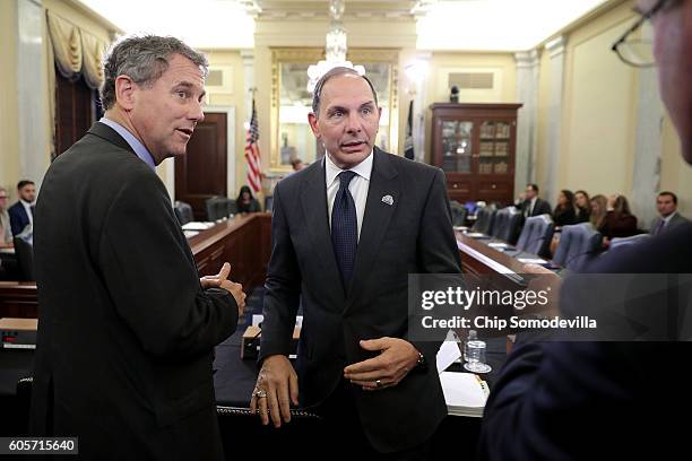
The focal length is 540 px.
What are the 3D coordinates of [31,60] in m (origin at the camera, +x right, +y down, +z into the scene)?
(-3.96, -2.14, 6.83)

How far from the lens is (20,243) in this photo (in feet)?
12.8

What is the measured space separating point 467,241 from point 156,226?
17.1 feet

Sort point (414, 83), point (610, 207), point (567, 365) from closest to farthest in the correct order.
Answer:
point (567, 365) → point (610, 207) → point (414, 83)

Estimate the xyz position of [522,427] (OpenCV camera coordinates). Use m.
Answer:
(0.15, 0.17, 0.46)

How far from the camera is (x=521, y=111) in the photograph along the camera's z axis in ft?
36.0

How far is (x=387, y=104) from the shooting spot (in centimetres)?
981

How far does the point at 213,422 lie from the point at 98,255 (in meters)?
0.44

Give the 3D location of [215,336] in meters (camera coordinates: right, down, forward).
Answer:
(-0.27, 0.22, 1.12)

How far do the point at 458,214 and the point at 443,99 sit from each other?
3.58 m

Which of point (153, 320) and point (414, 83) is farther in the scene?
point (414, 83)

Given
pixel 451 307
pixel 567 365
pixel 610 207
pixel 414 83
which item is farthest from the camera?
pixel 414 83

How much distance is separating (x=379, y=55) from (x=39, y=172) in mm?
5812

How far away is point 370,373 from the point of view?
1.23 m

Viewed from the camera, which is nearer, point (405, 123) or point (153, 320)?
point (153, 320)

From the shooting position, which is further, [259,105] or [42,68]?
[259,105]

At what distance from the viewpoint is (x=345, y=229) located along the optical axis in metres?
1.40

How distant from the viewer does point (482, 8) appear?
9242 mm

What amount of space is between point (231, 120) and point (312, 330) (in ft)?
34.2

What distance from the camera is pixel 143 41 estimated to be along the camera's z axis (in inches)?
48.1

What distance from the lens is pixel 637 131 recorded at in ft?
23.4

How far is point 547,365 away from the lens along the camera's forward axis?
1.45 feet

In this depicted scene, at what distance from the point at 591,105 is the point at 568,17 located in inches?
59.1
